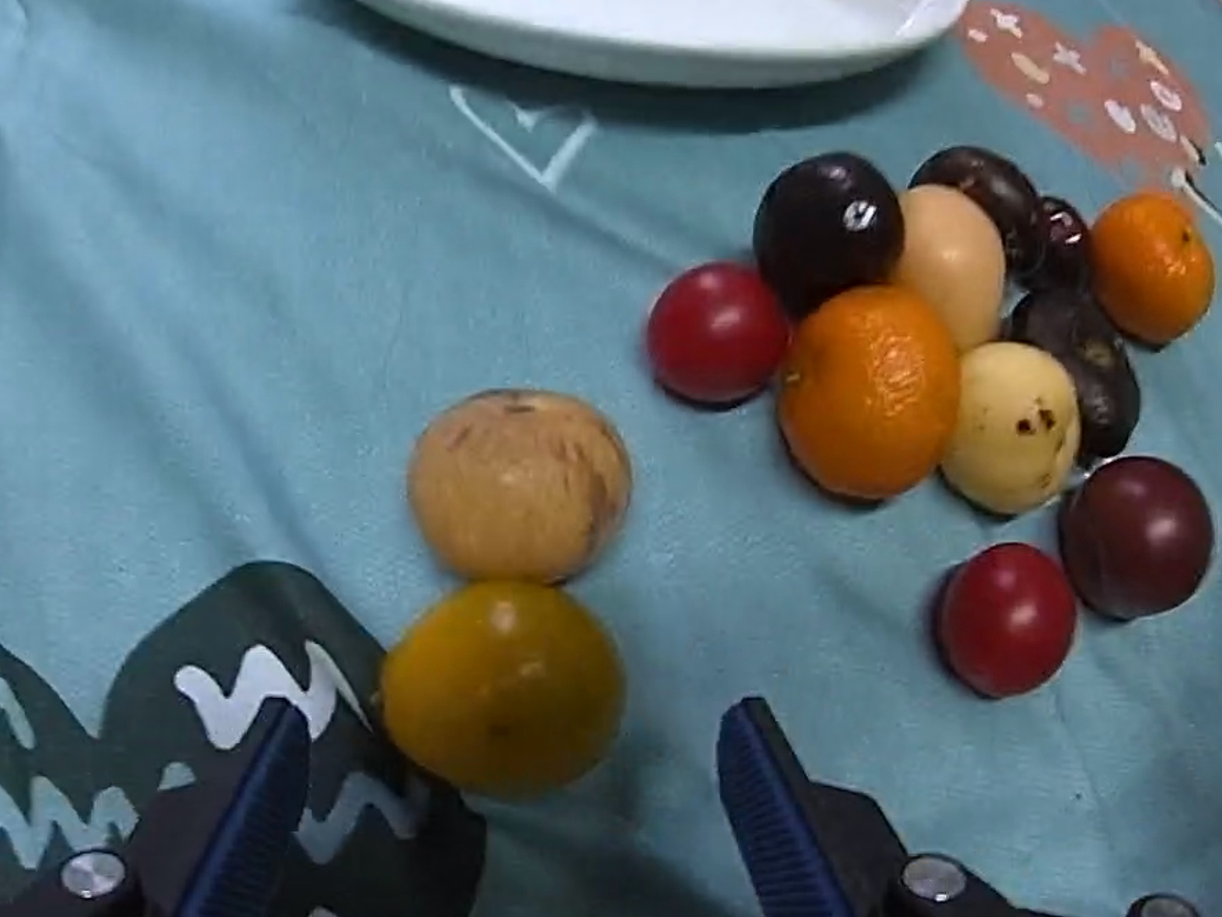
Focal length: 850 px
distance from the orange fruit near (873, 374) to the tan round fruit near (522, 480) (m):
0.073
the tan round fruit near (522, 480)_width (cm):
4.0
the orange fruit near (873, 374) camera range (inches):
6.1
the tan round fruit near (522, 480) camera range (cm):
14.4
